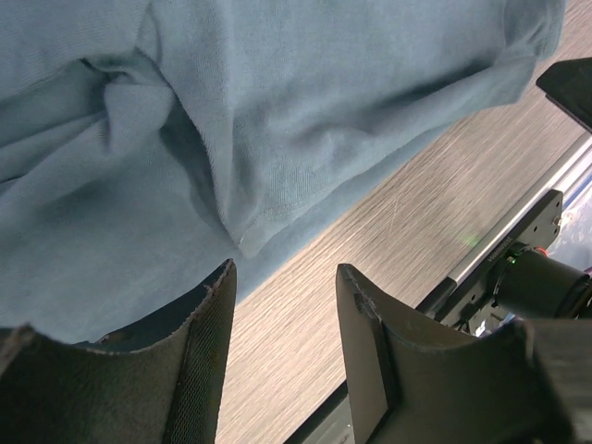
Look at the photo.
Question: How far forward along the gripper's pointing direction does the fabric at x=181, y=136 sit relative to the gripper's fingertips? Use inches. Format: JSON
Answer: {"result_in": 1.3}

